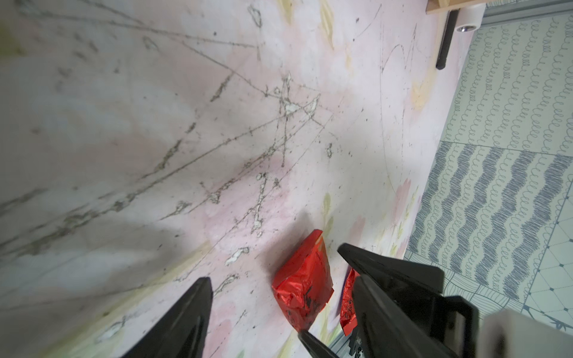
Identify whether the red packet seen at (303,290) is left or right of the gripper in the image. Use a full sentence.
Compared with the jaws, the red packet seen at (303,290) is off to the right.
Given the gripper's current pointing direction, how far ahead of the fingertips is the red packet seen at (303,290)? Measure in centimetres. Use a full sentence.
The forward distance from the fingertips along the gripper's axis to the red packet seen at (303,290) is 3.4 centimetres.
